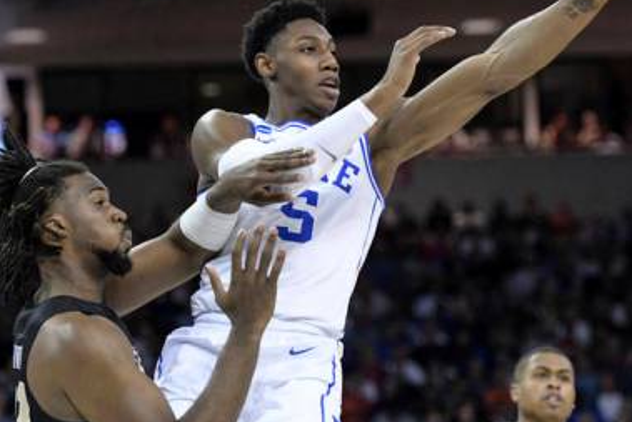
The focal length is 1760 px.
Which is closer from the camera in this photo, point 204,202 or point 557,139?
point 204,202

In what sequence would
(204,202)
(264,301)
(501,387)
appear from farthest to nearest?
(501,387), (204,202), (264,301)

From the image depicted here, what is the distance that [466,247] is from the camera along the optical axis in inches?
835

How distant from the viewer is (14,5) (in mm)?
22819

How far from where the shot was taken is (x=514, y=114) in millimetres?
25536

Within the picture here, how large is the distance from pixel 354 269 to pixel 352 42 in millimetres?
19611

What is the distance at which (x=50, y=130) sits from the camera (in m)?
24.5

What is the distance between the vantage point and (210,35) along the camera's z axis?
25494 mm

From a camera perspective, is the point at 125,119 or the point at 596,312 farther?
the point at 125,119

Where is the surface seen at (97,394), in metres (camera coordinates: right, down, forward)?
(-0.58, 0.49, 4.73)

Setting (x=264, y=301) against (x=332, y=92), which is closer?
(x=264, y=301)

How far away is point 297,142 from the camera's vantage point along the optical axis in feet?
17.2

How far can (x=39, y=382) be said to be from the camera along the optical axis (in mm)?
4852

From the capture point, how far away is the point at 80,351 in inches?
187

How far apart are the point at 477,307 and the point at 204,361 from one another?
48.7 ft

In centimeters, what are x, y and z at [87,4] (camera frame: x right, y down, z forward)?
(-293, -265, 2278)

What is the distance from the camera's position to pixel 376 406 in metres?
18.0

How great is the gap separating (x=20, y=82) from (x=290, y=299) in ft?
68.6

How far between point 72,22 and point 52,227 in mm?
19372

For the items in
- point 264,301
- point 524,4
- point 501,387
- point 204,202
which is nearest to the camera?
point 264,301

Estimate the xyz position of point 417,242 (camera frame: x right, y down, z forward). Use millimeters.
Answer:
(1227, 383, 21269)

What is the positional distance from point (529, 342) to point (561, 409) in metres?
11.8

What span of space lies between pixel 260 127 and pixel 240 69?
791 inches
